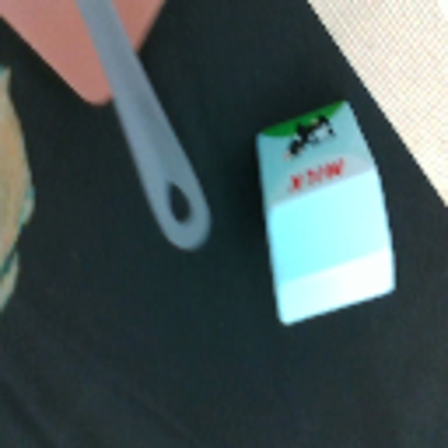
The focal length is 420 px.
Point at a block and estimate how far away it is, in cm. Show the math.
Position in the image: (323, 218)
Edge pixels: (269, 221), (383, 202)
Apparent span = √((383 − 269)² + (221 − 202)²) = 116 px
Physical span ≈ 5.1 cm
Depth = focal length × physical span ÷ apparent span = 420 × 5.1 ÷ 116 = 18.5 cm
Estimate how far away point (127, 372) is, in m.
0.273
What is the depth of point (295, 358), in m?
0.269
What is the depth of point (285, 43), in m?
0.202
